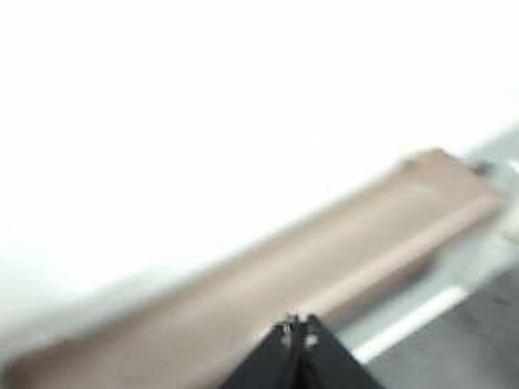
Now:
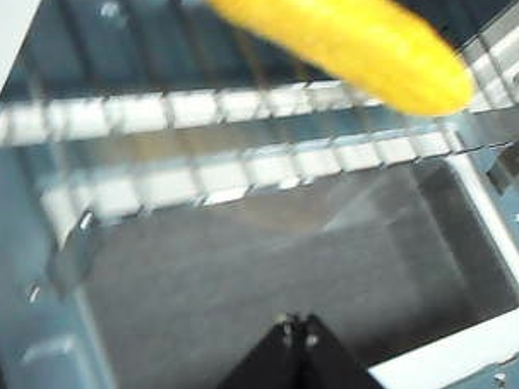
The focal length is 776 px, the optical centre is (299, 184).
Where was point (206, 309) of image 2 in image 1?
out of view
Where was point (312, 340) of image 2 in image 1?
on the gripper
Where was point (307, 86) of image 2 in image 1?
hidden
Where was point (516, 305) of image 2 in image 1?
out of view
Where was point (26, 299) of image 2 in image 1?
out of view
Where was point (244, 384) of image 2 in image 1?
on the gripper
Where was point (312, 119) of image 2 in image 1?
out of view
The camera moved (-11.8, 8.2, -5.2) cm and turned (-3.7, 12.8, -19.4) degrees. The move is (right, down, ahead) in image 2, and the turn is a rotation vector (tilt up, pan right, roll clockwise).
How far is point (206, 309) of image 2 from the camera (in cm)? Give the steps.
Same point in image 1: out of view, so can't triangulate
Depth ≈ 34.0 cm
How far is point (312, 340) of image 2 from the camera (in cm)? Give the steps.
Same point in image 1: it moves with the camera, so can't triangulate
Depth ≈ 11.8 cm
